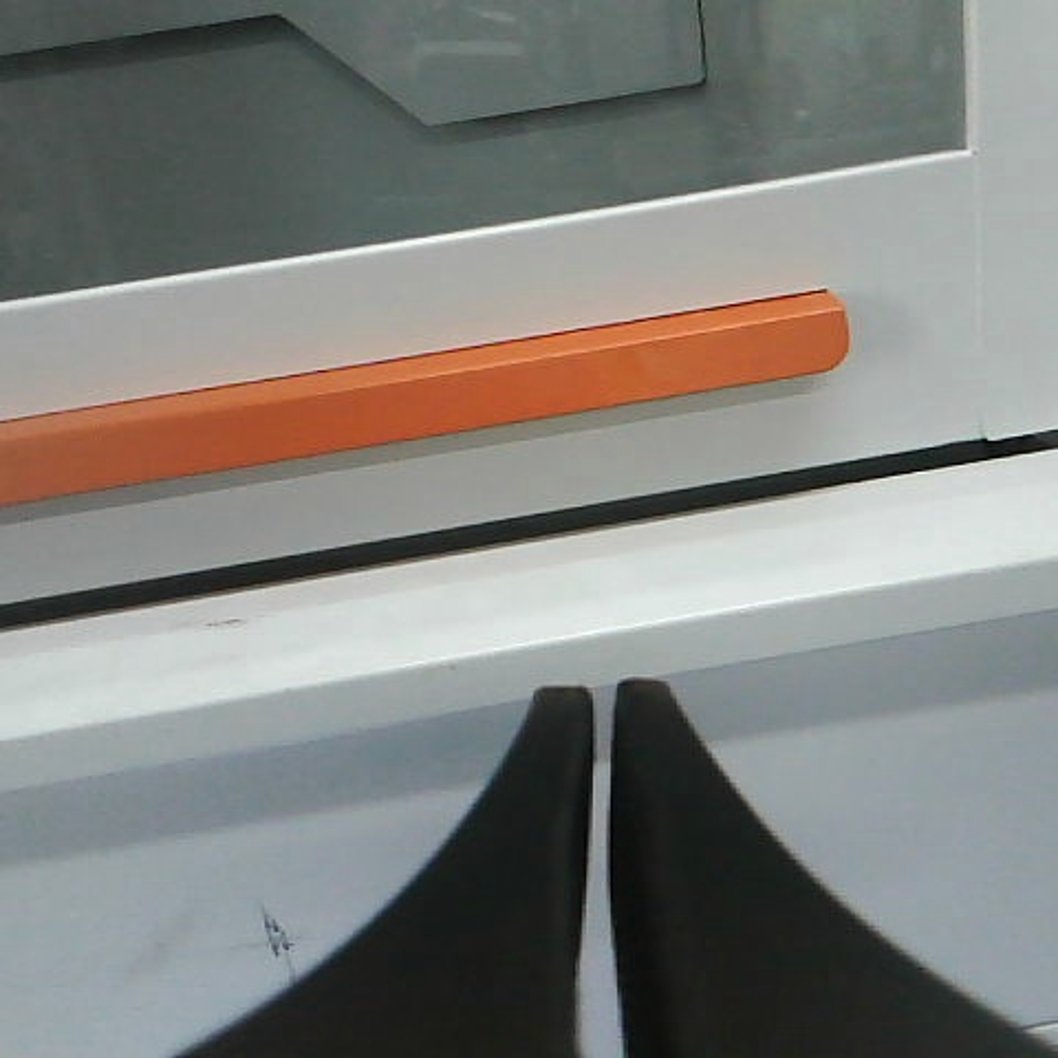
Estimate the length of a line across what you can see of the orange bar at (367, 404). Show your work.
Actual size: about 2.6 cm
Opposite edges: (362, 367), (374, 443)
Size in pixels = sqrt((374 - 362)^2 + (443 - 367)^2) = 77 px
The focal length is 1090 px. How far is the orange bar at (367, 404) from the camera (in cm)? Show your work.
Depth = focal length * actual size / size in pixels = 1090 * 2.6 / 77 = 36.8 cm
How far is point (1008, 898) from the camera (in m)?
0.409
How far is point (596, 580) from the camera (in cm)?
37.1
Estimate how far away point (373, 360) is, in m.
0.372
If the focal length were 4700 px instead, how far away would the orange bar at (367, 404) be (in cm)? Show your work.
Depth = focal length * actual size / size in pixels = 4700 * 2.6 / 77 = 158.7 cm
